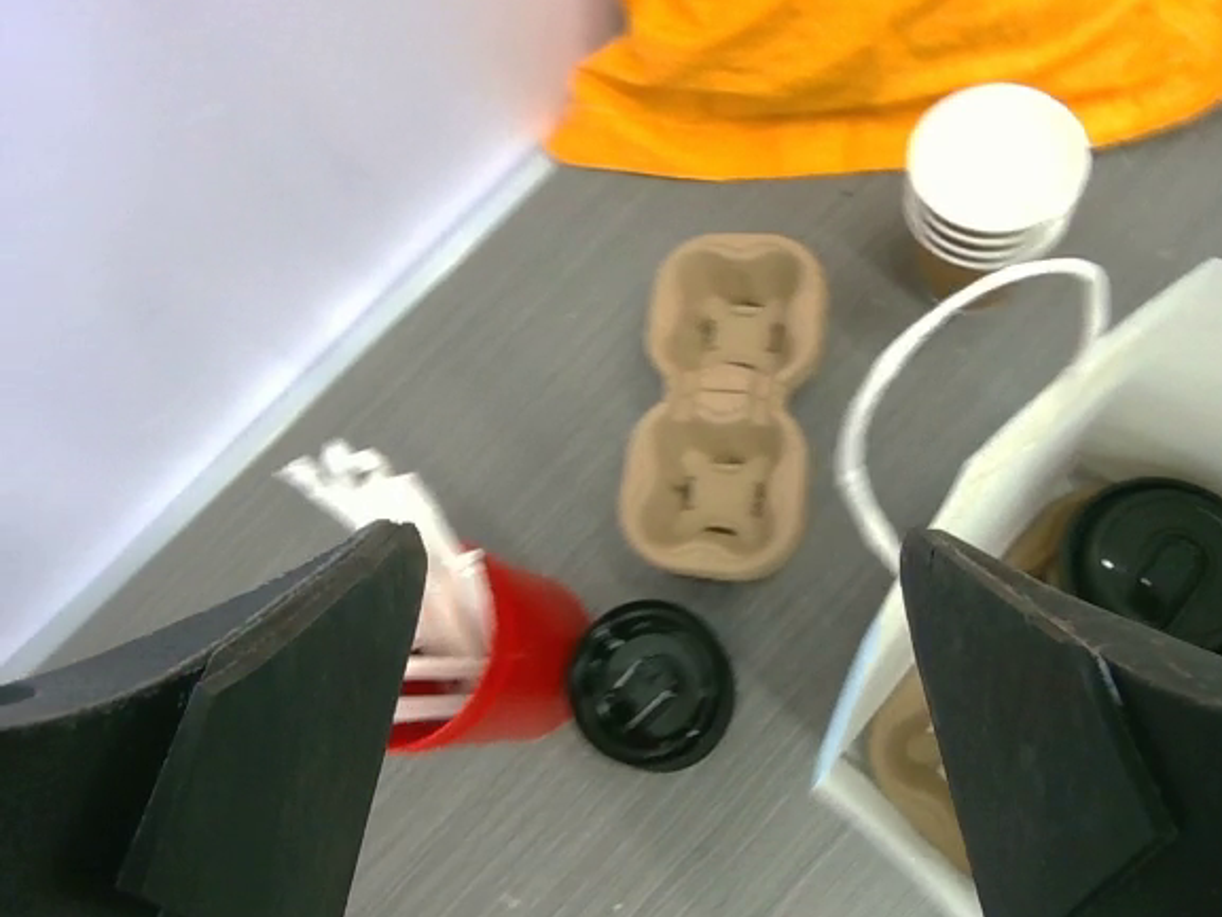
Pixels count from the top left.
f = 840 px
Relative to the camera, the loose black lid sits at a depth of 462 millimetres.
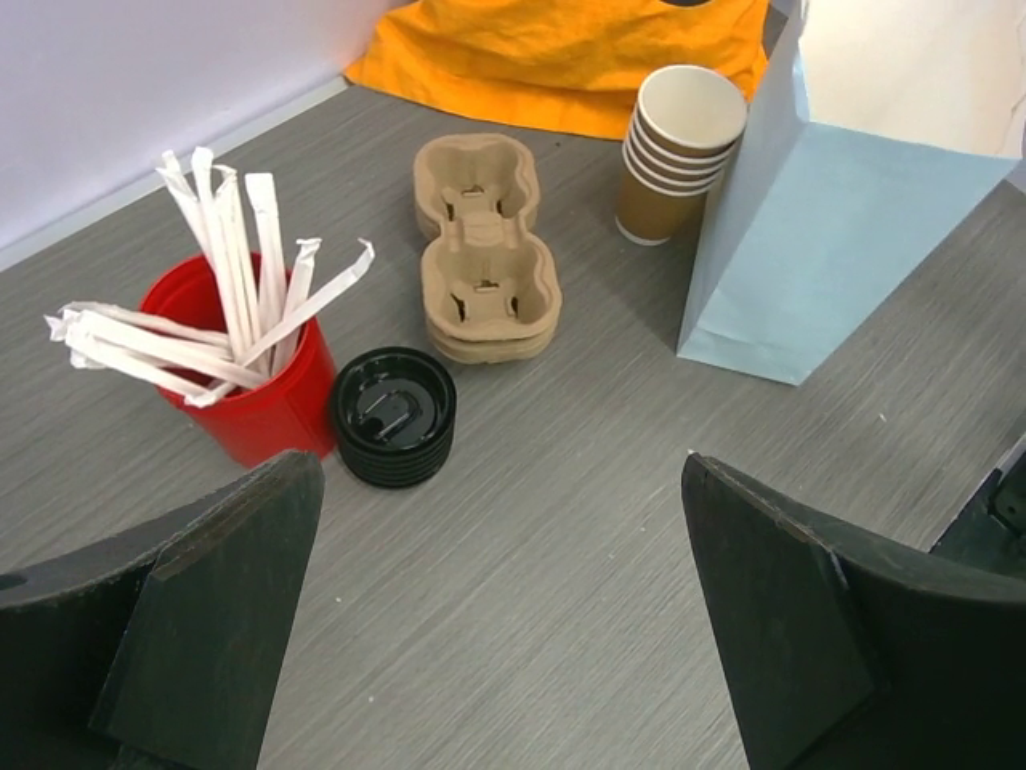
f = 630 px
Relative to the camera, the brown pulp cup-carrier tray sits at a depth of 520 millimetres.
